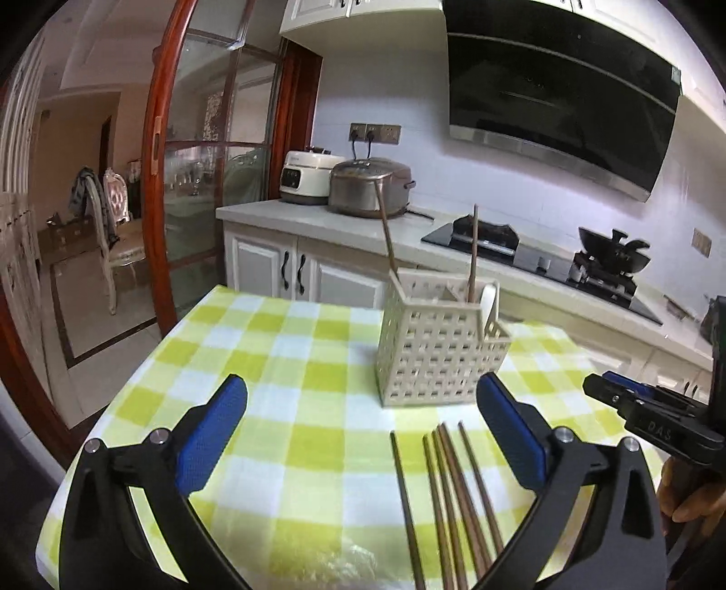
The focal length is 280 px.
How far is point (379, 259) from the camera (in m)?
0.73
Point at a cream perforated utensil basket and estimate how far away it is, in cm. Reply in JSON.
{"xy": [438, 347], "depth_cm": 28.5}
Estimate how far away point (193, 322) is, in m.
0.42
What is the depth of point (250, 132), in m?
1.10
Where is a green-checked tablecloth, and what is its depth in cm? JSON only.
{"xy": [272, 354], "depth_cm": 38.1}
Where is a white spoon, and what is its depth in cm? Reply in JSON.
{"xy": [488, 295], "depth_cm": 33.2}
